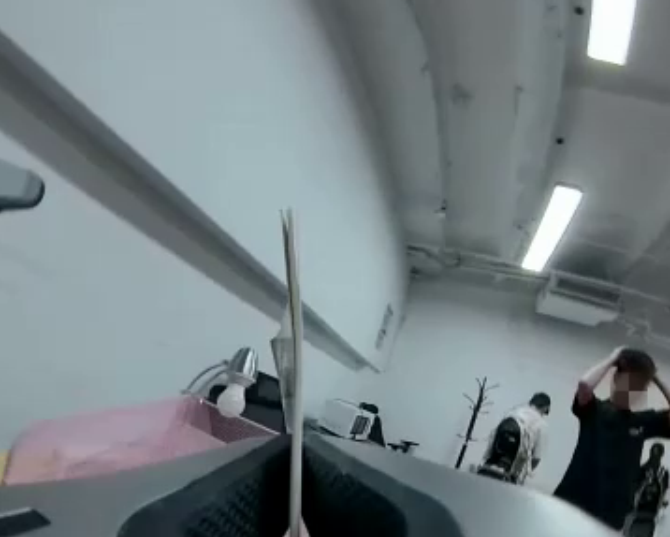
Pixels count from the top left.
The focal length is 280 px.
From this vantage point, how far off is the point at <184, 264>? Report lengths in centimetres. Somewhere near 106.4 centimetres.
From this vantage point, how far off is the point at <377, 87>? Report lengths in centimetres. Somewhere near 208.5 centimetres.
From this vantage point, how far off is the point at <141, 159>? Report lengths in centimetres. Somewhere near 72.8 centimetres.
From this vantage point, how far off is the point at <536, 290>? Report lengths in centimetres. Somewhere near 374.7 centimetres.
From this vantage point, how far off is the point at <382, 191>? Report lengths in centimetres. Somewhere near 270.2 centimetres.
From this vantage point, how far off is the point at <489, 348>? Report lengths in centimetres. Somewhere near 371.5 centimetres.
